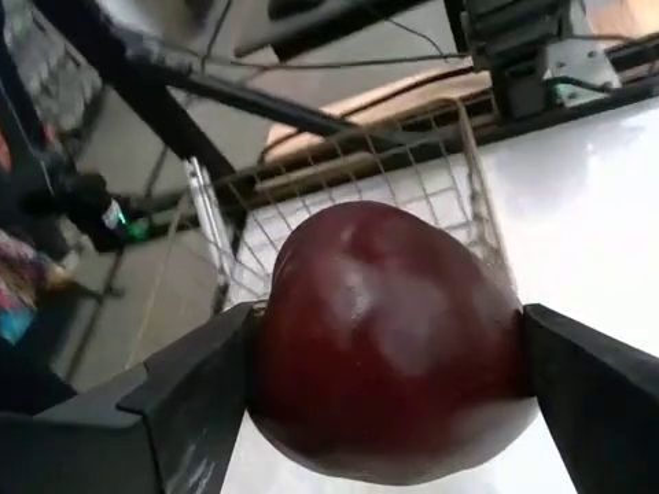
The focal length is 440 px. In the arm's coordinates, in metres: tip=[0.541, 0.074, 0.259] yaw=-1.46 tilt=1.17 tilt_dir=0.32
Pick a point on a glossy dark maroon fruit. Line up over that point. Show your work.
Glossy dark maroon fruit: pixel (385, 340)
Spot straight below the gripper: (386, 324)
Offset right in the image ≈ 0.005 m
Offset up in the image ≈ -0.016 m
Image right, in the arm's axes = (cos(yaw), sin(yaw)) = (cos(-1.46), sin(-1.46)) = (0.111, -0.994)
Image up, in the arm's axes = (-sin(yaw), cos(yaw)) = (0.994, 0.111)
Move = offset right × image right + offset up × image up = 0.005 × (0.111, -0.994) + (-0.016) × (0.994, 0.111) = (-0.015, -0.007) m
Target = tip + move = (0.541, 0.074) + (-0.015, -0.007) = (0.526, 0.067) m
Distance to move = √((-0.015)² + (-0.007)²) = 0.017 m
Lined up before the move (within 0.02 m)? 0.017 < 0.02, so yes
